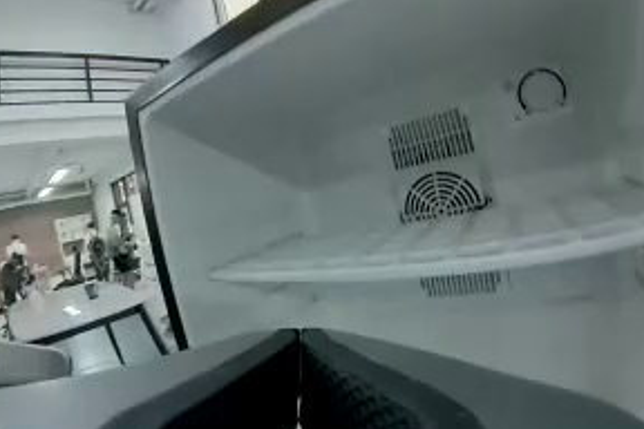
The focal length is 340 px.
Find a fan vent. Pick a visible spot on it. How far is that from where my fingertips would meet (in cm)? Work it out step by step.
Where the fingertips would meet: at (280, 331), depth ≈ 10.7 cm
Fan vent: at (441, 195), depth ≈ 33.4 cm
Forward = object depth - fingertip depth = 33.4 - 10.7 = 22.7 cm
Right of the fingertips ≈ 15.1 cm
Down from the fingertips ≈ -2.9 cm
Distance = √(forward² + right² + down²) = √(22.7² + 15.1² + (-2.9)²) = 27.4 cm
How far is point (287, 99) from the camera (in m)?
0.302
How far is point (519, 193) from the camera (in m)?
0.297
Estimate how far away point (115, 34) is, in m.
4.482
